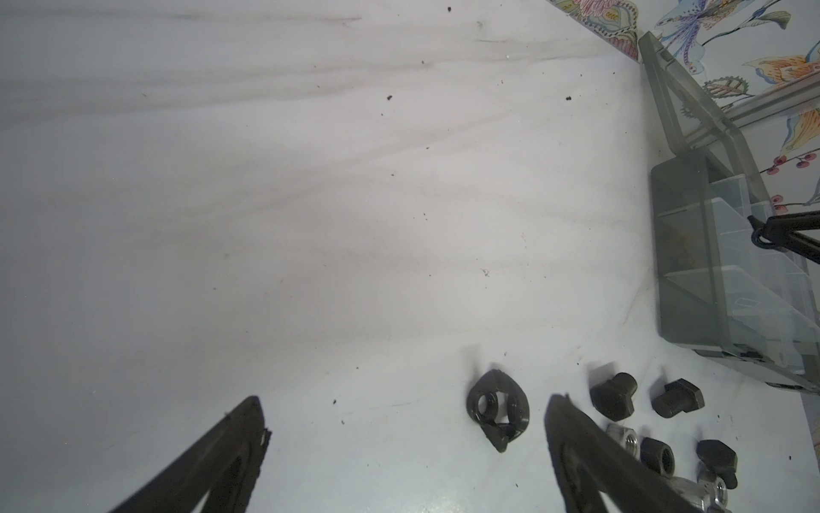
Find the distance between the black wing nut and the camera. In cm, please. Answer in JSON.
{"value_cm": 17.8}

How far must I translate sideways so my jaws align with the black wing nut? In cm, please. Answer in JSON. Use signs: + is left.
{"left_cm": -5.7}

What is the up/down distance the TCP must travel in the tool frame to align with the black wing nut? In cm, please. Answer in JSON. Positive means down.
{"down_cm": 7.7}

